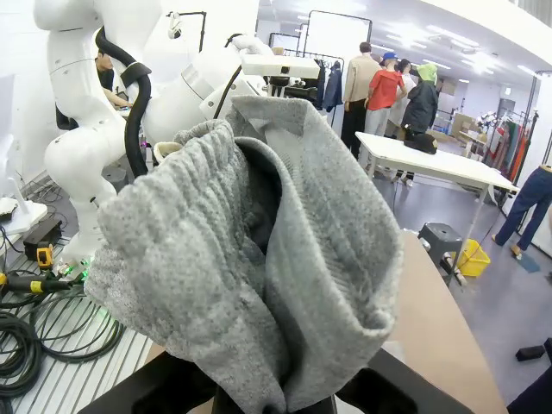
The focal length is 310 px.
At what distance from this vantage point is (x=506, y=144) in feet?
12.088

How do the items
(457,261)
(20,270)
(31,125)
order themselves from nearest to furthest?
(20,270), (457,261), (31,125)

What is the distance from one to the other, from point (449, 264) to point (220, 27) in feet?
10.174

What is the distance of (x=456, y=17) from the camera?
301.5 centimetres

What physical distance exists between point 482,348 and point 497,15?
3866 mm

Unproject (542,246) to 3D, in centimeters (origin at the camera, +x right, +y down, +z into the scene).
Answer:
(315.8, 36.3, 272.1)

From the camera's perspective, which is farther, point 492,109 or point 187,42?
point 492,109

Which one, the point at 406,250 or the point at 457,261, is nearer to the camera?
the point at 406,250

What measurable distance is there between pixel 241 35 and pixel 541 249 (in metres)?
3.884

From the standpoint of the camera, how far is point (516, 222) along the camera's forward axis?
2509 millimetres

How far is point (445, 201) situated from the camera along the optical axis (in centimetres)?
354.5

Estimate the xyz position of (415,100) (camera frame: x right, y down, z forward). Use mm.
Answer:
(1728, -1436, 3454)

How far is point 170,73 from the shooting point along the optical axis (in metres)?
2.303

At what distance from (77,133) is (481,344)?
2198mm

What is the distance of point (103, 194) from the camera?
0.620 meters

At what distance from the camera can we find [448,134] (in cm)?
540.2

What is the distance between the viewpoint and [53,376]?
0.440 m

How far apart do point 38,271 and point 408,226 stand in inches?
111.92

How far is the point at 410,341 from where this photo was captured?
0.495m

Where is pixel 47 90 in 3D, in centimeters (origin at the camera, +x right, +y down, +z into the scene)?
(-243.5, -132.6, 249.3)

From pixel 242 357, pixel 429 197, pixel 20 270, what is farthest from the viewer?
pixel 429 197

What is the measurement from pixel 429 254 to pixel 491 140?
3.517 m

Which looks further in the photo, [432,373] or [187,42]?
[187,42]
